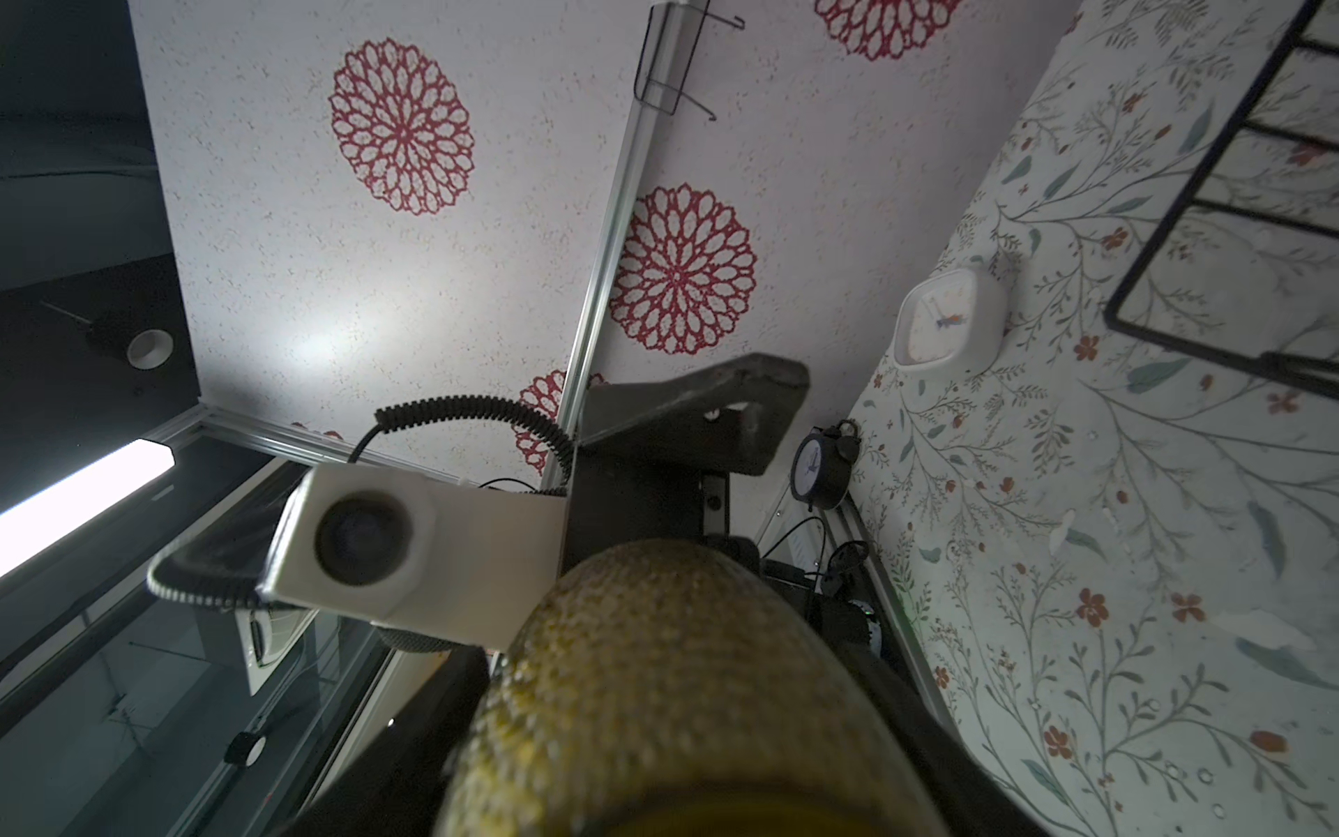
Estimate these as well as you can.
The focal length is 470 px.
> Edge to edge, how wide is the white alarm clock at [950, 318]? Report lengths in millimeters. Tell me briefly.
96 millimeters
